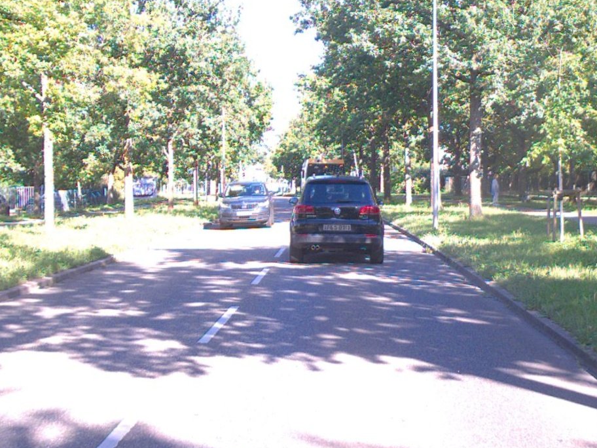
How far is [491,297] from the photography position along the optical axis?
573 inches

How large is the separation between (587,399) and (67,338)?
5664 mm

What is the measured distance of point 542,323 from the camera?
11.5m

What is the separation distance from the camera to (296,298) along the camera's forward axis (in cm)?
1436

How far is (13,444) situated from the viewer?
6.59 metres

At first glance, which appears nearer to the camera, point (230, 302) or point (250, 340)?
point (250, 340)

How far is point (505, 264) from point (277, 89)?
60809 millimetres

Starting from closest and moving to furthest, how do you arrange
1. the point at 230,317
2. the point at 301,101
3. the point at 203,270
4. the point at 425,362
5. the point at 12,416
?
the point at 12,416 < the point at 425,362 < the point at 230,317 < the point at 203,270 < the point at 301,101

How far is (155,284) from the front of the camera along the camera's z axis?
1709 cm

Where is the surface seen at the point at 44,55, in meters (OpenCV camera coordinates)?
(-4.97, -3.16, 21.09)

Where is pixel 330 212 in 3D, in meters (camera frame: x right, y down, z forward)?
(0.61, -0.21, 19.52)

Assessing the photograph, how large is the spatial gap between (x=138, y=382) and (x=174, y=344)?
1.96 metres

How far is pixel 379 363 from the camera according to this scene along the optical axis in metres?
9.20

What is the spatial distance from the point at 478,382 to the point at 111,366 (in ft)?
10.3

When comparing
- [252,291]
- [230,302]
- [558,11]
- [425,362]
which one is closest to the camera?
[425,362]

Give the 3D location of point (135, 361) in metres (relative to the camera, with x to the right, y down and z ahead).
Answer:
(-1.42, 1.14, 9.45)

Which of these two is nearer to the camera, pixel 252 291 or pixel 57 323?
pixel 57 323

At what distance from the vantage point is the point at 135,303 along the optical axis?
1439 cm

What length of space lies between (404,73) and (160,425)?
109 ft

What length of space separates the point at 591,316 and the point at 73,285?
9.99 meters

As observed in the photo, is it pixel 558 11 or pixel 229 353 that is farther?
pixel 558 11

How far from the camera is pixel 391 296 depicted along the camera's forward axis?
14695mm

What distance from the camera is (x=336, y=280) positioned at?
1697 cm
